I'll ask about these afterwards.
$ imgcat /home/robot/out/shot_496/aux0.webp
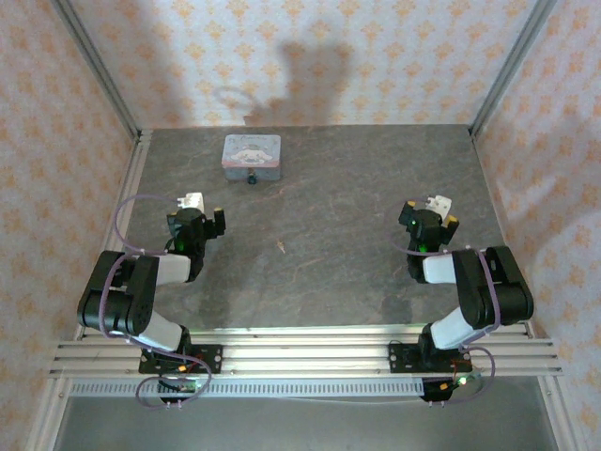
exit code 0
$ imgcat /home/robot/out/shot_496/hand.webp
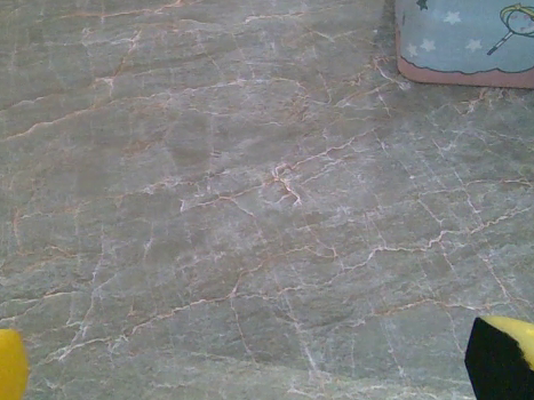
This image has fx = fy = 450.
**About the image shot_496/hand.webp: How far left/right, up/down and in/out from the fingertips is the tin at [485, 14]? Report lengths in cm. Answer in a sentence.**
The move that takes the tool tip to the tin at [485, 14], in its own frame, is 10.1 cm to the right, 5.1 cm up and 13.2 cm forward.

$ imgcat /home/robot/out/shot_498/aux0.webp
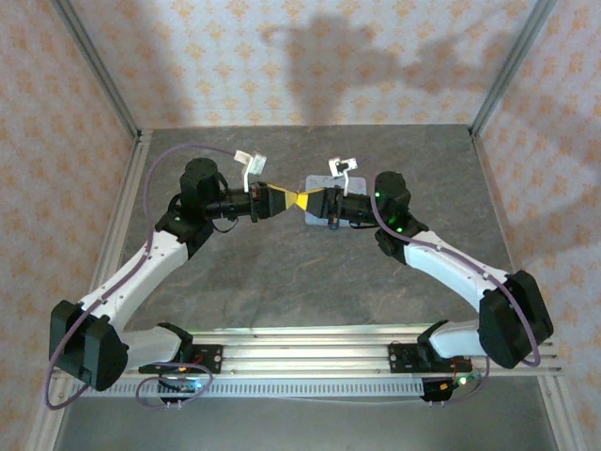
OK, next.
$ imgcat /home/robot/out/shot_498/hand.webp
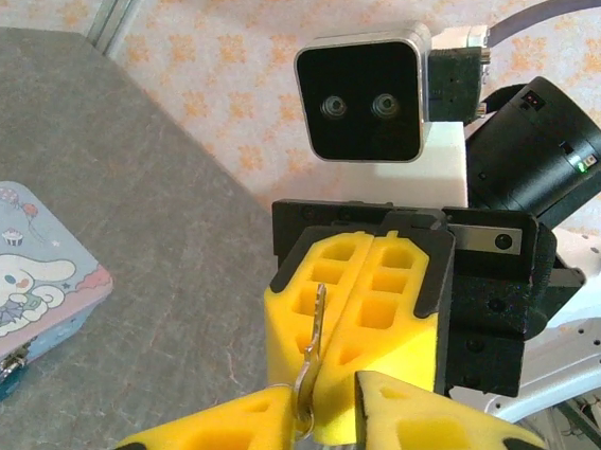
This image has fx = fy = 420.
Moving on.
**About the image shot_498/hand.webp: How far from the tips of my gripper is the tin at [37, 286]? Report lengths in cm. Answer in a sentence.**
From the end effector fingertips to the tin at [37, 286] it is 30.3 cm.

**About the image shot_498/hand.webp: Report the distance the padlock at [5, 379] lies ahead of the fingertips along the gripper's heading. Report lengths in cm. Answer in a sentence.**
The gripper's remaining advance to be level with the padlock at [5, 379] is 15.3 cm.

